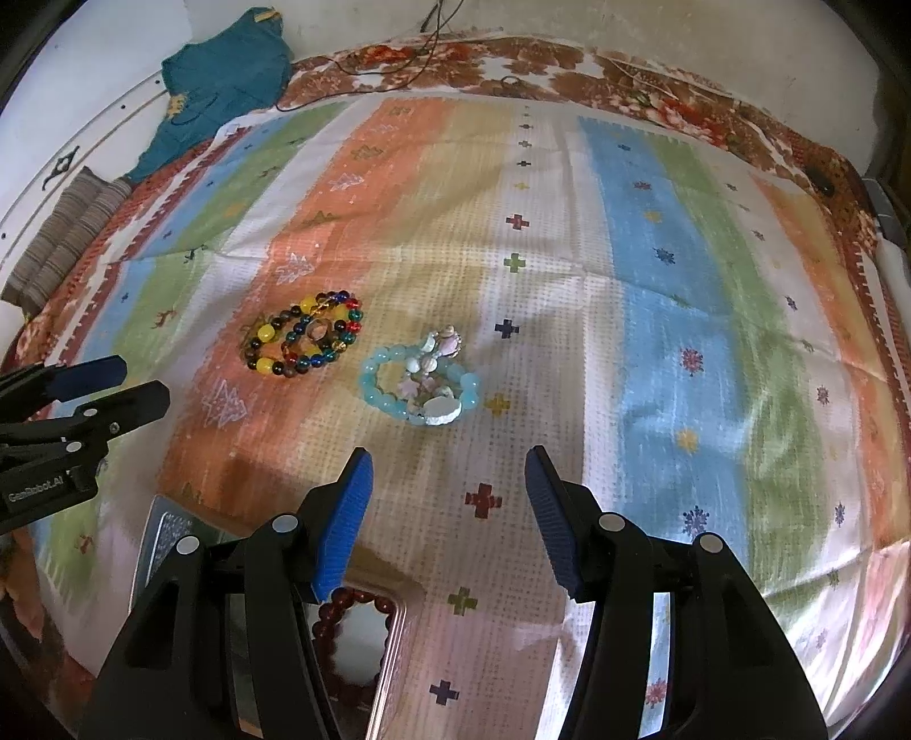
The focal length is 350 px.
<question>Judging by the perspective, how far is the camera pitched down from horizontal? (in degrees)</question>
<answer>63</answer>
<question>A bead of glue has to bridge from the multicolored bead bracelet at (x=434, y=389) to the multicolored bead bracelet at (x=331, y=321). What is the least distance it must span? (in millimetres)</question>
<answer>21</answer>
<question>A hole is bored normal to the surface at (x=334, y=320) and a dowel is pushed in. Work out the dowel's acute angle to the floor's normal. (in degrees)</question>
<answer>8</answer>
